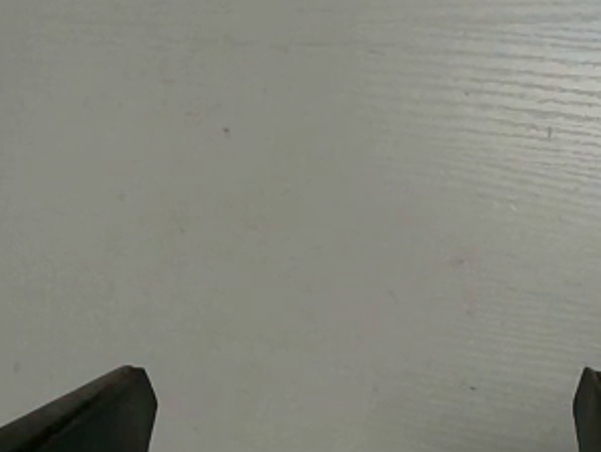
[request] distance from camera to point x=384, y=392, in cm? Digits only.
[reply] 33.6
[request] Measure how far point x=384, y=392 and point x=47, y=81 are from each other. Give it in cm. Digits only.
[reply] 24.5
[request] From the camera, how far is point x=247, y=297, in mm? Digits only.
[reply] 373
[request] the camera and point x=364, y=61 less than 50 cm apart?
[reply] Yep
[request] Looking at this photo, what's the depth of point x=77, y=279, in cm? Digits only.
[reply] 42.8
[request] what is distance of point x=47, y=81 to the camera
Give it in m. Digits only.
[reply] 0.439
